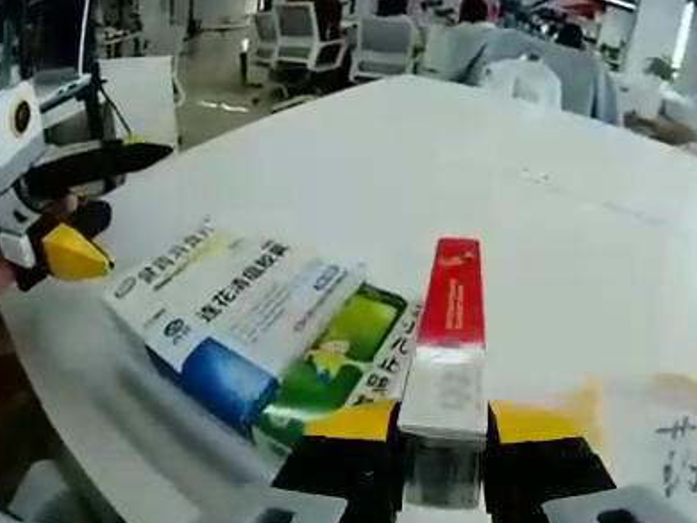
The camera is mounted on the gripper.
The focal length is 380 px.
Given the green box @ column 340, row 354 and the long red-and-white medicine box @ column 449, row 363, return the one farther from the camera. That's the green box.
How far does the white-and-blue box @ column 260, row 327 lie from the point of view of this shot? Roughly 20.2 cm from the viewpoint.
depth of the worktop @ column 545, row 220 Somewhere near 41.1 cm.
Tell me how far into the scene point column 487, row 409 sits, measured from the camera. It's roughly 9.3 cm from the lens.
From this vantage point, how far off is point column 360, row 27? I'd say 244.1 cm.
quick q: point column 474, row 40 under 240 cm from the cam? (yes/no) Yes.
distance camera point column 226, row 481 Somewhere near 19.0 cm.
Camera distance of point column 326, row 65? It's about 263.5 cm away.
